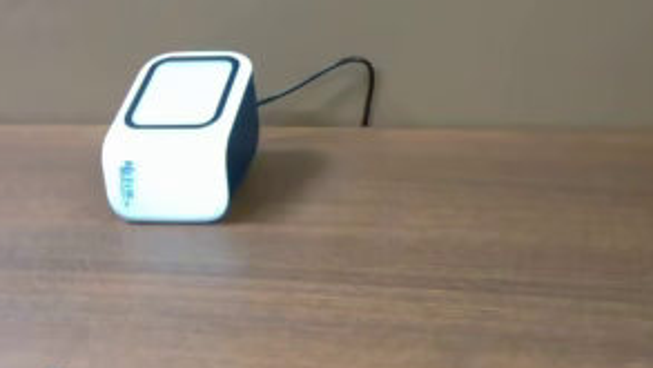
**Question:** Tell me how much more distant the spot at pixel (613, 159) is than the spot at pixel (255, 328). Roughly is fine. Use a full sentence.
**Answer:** From the viewpoint, the spot at pixel (613, 159) is farther than the spot at pixel (255, 328) by approximately 12 centimeters.

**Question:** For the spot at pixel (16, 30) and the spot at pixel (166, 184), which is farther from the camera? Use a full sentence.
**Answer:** Of the spot at pixel (16, 30) and the spot at pixel (166, 184), the one with the larger depth is the spot at pixel (16, 30).

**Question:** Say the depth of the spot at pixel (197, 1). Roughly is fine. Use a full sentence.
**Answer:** Relative to the camera, the spot at pixel (197, 1) sits at a depth of 63 centimeters.

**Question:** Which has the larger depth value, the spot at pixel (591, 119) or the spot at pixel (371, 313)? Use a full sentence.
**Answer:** Between the spot at pixel (591, 119) and the spot at pixel (371, 313), the more distant from the lens is the spot at pixel (591, 119).

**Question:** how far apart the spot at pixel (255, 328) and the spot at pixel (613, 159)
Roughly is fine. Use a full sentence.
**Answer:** The distance of the spot at pixel (255, 328) from the spot at pixel (613, 159) is about 31 centimeters.

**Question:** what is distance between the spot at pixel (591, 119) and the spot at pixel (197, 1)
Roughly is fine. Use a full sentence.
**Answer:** The distance from the spot at pixel (591, 119) to the spot at pixel (197, 1) is 35 centimeters.

